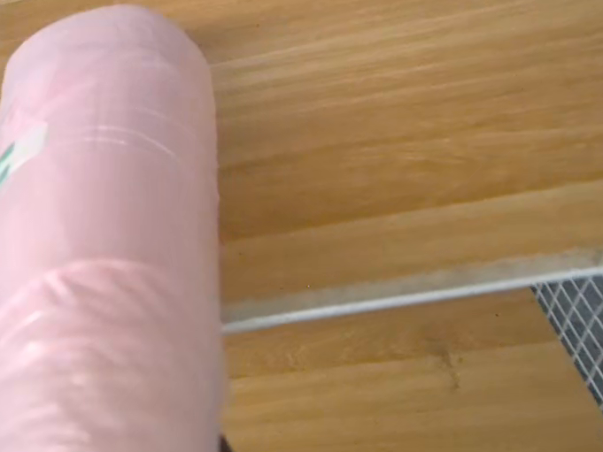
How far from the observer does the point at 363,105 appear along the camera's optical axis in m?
0.207

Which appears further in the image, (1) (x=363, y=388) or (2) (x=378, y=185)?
(1) (x=363, y=388)

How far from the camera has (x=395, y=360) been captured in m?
0.419

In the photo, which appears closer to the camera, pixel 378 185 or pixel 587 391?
pixel 378 185

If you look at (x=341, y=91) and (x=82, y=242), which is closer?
(x=82, y=242)

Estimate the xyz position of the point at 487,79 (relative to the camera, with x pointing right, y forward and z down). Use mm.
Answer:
(56, 213, -45)

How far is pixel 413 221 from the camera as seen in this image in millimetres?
182

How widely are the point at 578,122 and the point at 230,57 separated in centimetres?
10.7

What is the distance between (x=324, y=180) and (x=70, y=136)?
0.097 metres

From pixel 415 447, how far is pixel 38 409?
1.118ft

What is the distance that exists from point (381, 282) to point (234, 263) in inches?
1.48

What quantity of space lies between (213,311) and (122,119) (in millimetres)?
38

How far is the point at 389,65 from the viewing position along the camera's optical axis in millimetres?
218

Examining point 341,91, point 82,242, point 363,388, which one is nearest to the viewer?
point 82,242

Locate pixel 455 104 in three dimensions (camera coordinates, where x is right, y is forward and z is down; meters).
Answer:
(0.045, 0.207, -0.037)

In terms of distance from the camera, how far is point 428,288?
176 millimetres

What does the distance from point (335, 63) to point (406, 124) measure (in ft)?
0.113

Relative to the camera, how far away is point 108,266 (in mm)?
88

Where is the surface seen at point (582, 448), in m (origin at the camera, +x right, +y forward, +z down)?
(0.137, 0.400, 0.104)

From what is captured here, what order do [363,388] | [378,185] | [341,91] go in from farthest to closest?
[363,388]
[341,91]
[378,185]

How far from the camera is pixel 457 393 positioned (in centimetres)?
41.1

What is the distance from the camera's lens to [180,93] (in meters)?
0.123

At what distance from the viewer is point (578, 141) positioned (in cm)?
19.8
